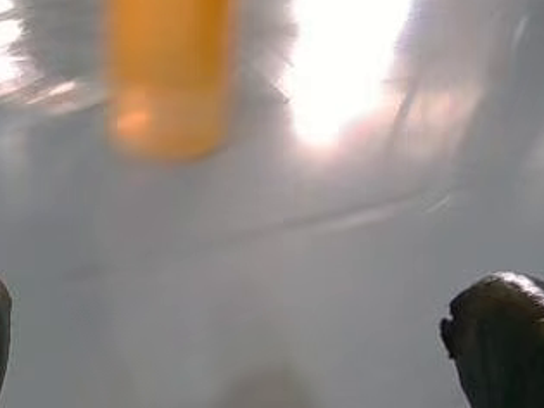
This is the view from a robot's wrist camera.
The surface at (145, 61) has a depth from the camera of 28.6 centimeters.
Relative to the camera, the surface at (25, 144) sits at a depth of 28.9 centimeters.
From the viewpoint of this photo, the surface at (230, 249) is 24.0 centimeters away.
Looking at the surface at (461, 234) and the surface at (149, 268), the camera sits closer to the surface at (149, 268).
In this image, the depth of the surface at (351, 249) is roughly 25.2 centimeters.
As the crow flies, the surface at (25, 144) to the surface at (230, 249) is 11.1 centimeters.
